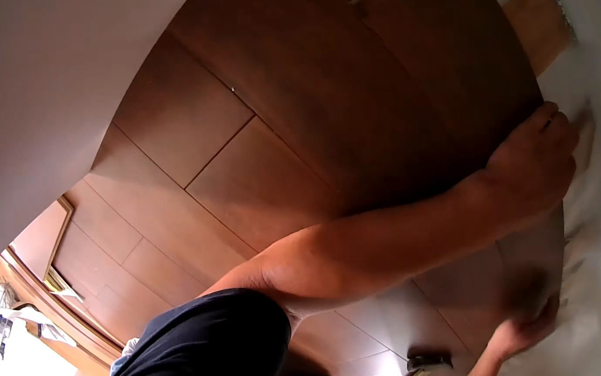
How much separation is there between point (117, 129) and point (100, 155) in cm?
5.4

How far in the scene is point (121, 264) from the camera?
0.374 m

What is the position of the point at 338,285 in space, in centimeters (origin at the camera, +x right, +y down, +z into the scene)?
(3.3, 8.1, 21.6)

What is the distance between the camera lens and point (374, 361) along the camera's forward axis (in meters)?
0.465

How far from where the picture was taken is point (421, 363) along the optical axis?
0.440 meters

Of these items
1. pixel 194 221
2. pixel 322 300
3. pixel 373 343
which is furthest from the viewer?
pixel 373 343

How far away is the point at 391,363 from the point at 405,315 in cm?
22.3

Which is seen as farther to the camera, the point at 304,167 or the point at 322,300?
the point at 304,167

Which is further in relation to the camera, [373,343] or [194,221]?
[373,343]

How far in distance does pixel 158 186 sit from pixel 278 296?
0.598 feet

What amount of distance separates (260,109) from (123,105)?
0.490 feet

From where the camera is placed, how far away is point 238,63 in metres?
0.205

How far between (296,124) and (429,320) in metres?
0.372

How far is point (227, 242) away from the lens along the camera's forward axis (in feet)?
1.014

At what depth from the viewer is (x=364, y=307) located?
1.151 feet

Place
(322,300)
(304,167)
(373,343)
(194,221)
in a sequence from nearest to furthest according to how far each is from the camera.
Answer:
(322,300) < (304,167) < (194,221) < (373,343)

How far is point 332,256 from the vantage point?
0.728ft

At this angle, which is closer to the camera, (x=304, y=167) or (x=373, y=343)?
(x=304, y=167)

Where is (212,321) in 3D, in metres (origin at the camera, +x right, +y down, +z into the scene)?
(-0.065, 0.103, 0.181)

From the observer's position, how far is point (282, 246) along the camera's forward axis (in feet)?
0.822

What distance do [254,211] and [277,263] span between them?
0.073 meters

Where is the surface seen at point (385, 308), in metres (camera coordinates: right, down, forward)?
(0.128, 0.174, 0.353)

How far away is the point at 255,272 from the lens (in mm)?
231
